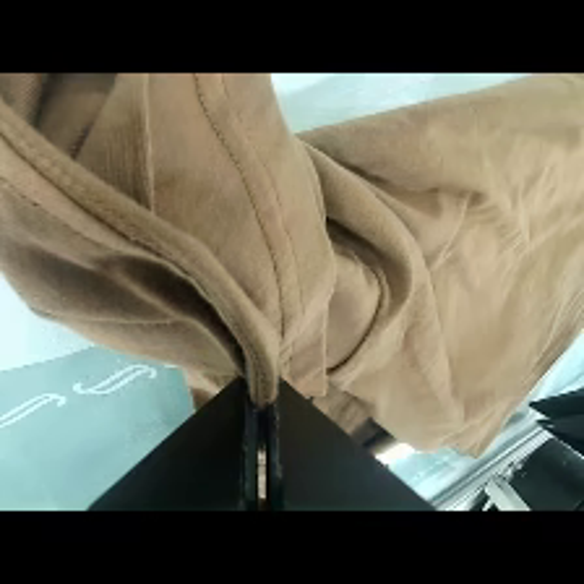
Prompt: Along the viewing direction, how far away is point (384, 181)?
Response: 247mm

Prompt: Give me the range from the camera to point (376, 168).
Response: 241mm

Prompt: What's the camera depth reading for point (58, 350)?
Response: 206mm

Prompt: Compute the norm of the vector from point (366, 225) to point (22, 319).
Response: 120mm

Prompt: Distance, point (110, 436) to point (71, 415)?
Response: 25mm

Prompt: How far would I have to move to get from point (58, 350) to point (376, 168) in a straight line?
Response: 134mm

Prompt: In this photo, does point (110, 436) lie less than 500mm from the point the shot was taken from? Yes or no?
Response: yes

